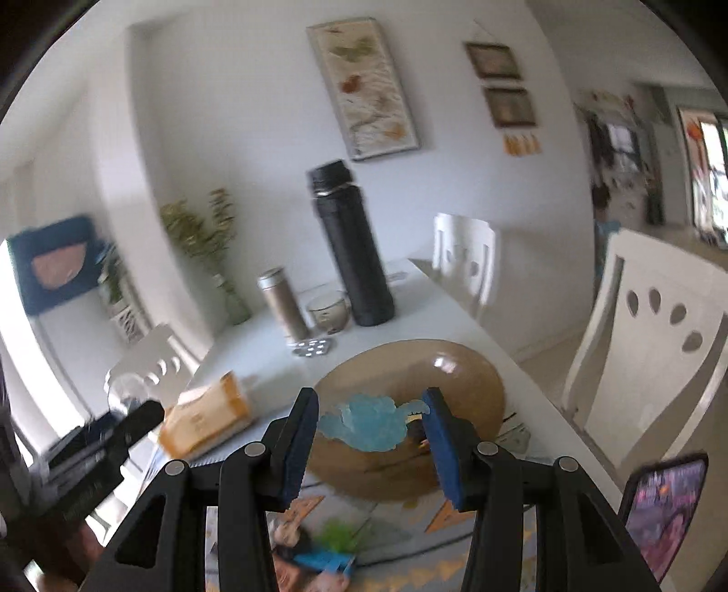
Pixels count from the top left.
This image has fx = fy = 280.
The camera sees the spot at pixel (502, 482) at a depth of 6.7 cm.
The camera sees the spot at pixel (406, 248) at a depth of 105.4 cm.
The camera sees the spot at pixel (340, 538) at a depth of 23.4 cm.
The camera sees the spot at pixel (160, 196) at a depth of 70.6 cm.
